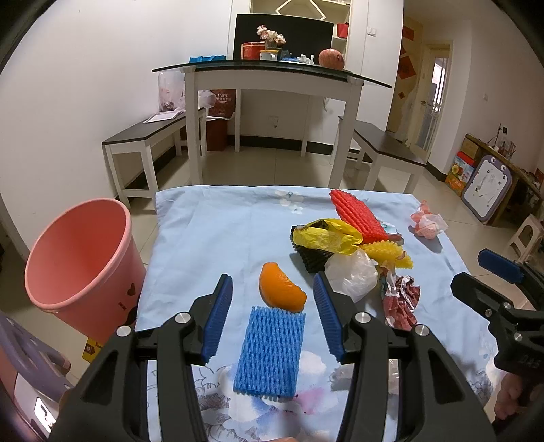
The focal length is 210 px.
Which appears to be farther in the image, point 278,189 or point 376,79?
point 376,79

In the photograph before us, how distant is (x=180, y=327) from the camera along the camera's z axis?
6.8 cm

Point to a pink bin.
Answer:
(82, 258)

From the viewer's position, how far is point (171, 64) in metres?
1.142

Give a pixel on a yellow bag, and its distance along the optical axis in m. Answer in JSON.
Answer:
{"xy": [326, 235], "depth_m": 0.217}

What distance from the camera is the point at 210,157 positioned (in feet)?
5.366

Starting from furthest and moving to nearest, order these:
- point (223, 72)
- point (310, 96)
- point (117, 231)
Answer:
point (310, 96), point (223, 72), point (117, 231)

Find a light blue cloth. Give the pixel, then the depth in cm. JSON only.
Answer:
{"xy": [211, 231], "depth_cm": 28.6}

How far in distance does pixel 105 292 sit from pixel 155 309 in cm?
7.2

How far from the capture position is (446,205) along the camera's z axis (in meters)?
1.525

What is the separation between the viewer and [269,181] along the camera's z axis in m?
1.413

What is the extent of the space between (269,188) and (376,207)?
0.204m

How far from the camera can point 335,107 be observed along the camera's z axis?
161.8cm

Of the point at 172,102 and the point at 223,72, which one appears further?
the point at 172,102

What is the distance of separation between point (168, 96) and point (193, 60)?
1.441 feet

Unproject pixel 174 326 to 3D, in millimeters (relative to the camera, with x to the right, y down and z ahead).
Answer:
(-38, 40, 68)

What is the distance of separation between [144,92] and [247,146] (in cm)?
108.7

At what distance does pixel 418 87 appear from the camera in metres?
2.080

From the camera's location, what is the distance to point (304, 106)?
1.637 metres

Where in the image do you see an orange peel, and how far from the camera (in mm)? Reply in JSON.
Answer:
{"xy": [282, 287], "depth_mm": 210}

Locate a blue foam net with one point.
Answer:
(270, 352)

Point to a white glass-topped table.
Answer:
(272, 75)

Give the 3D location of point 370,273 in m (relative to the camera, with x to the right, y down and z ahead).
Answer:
(0.098, 0.050, 0.192)
